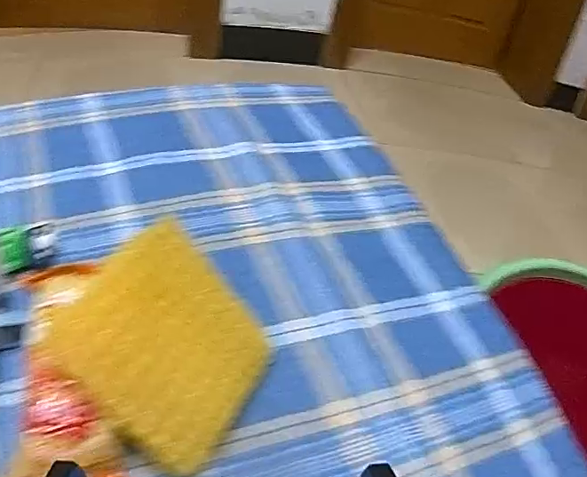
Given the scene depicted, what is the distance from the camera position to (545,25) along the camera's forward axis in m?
1.949

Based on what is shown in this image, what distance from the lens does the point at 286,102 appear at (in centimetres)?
43.2

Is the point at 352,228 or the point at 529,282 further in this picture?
the point at 529,282

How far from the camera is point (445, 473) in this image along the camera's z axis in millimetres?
216

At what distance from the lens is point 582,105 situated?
2.118 metres

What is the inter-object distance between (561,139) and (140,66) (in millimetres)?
1534

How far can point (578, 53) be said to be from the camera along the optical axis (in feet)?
6.423

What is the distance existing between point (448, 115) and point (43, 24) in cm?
149.2

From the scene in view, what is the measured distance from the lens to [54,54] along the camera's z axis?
1.658 meters

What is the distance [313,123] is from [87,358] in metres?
0.284

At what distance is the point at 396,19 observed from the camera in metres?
2.016

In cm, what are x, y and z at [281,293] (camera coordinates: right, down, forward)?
(-0.6, 2.8, 27.5)

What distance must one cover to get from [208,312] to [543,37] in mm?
2237

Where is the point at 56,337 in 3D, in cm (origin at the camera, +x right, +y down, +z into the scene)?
(-8.1, 3.2, 17.2)

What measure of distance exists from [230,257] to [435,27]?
2087 mm

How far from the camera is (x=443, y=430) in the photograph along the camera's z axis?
9.13 inches

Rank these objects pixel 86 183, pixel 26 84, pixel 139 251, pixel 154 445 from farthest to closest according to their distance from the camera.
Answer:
pixel 26 84
pixel 86 183
pixel 139 251
pixel 154 445

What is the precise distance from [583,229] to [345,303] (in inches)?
57.43

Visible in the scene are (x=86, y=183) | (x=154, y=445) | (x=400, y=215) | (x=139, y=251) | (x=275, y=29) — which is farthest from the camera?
(x=275, y=29)

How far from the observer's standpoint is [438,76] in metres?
2.025

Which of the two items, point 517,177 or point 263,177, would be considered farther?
point 517,177

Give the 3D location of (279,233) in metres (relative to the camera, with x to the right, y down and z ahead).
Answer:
(-0.008, -0.003, 0.308)

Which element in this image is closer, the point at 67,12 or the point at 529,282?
the point at 529,282
